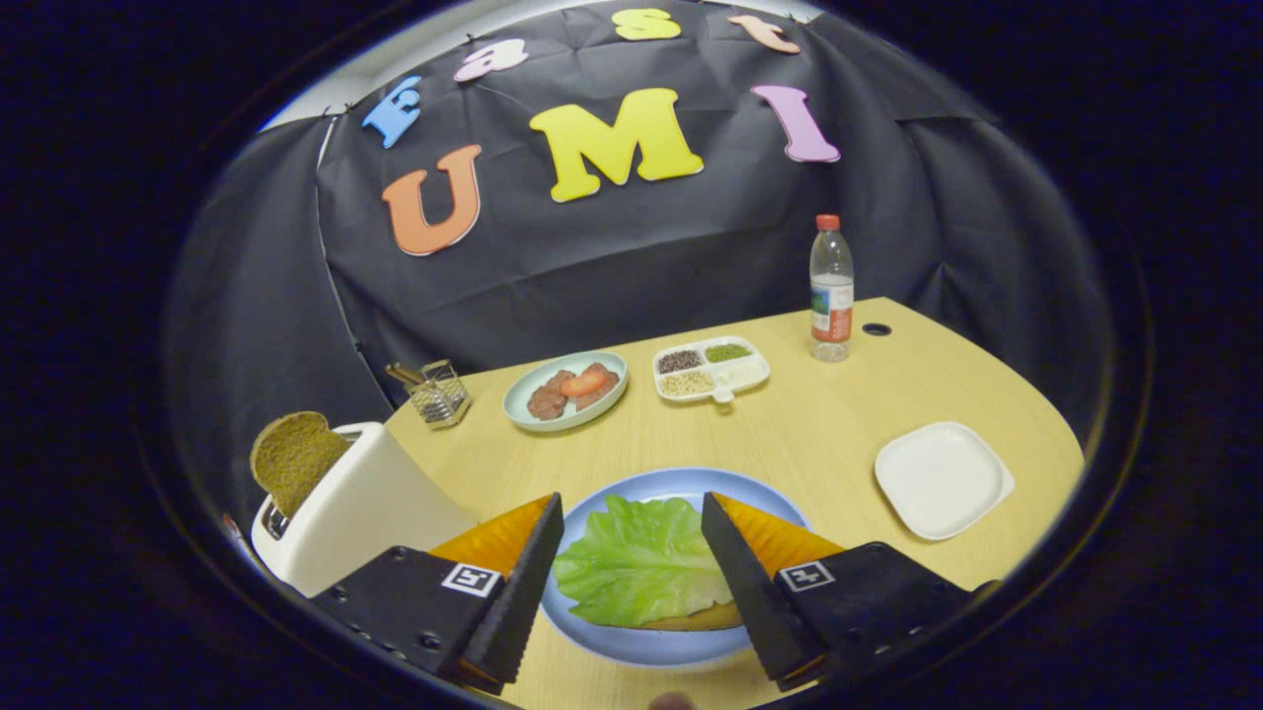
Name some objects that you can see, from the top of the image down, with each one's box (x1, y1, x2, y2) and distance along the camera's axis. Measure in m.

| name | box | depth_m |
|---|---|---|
| colorful foam letter | [529, 88, 704, 202] | 0.563 |
| colorful foam letter | [382, 144, 481, 256] | 0.626 |
| plastic bottle | [809, 214, 854, 362] | 0.346 |
| white divided tray | [651, 336, 771, 403] | 0.429 |
| light blue oval plate | [502, 351, 628, 432] | 0.494 |
| metal wire basket | [408, 359, 471, 429] | 0.472 |
| cooked meat patty | [527, 370, 575, 420] | 0.475 |
| tomato slice | [560, 372, 606, 397] | 0.491 |
| green lettuce leaf | [553, 495, 732, 627] | 0.188 |

